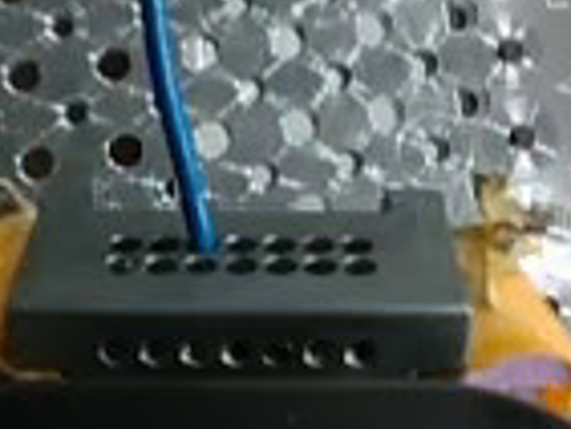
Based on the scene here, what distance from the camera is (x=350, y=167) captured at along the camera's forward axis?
277 millimetres

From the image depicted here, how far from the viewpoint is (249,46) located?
273mm

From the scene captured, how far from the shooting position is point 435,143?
27.9cm

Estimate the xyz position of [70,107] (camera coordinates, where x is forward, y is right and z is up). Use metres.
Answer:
(0.270, -0.048, 0.024)

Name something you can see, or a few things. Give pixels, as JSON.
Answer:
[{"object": "connector", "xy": [224, 269]}]

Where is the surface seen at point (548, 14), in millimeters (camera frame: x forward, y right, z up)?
(282, 61, 46)

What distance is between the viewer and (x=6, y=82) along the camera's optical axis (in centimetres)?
26.7

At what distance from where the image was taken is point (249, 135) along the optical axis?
27.4 cm

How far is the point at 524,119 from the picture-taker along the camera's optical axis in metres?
0.281

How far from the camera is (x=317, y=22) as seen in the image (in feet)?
0.903

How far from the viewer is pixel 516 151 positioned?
281mm
